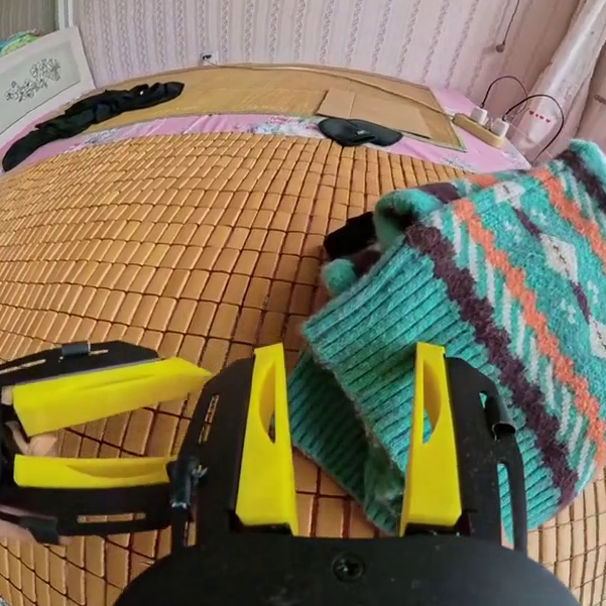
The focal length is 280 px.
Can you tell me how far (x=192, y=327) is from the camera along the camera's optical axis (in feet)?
0.882

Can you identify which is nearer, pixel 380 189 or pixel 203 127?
pixel 380 189

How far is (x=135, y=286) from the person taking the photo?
299 mm

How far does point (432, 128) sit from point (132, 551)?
3.178 feet

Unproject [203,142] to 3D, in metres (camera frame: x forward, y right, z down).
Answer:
(0.524, -0.209, -0.328)

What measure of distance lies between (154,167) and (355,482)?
0.576 meters

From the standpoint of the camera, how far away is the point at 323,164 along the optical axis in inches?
18.24

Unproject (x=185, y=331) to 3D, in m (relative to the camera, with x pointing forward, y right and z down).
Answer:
(0.266, -0.116, 0.025)

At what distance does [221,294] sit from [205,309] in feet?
0.075

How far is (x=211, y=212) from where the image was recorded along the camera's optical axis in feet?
1.237

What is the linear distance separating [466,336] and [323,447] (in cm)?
12.2

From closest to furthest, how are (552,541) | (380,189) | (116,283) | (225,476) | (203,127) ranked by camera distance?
(225,476), (552,541), (116,283), (380,189), (203,127)

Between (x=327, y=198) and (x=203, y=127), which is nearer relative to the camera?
(x=327, y=198)

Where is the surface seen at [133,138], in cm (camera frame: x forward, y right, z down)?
(57.3, -41.6, -40.3)

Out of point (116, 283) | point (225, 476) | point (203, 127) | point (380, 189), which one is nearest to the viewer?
point (225, 476)

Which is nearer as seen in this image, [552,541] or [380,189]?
[552,541]

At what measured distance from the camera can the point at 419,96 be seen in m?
0.876

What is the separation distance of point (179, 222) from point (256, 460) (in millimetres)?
368

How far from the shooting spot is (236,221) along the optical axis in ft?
1.202

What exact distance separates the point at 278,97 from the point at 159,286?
724 mm

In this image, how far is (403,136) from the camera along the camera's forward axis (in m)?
0.585

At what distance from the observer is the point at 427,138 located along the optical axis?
0.601 m

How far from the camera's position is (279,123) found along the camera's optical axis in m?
0.589
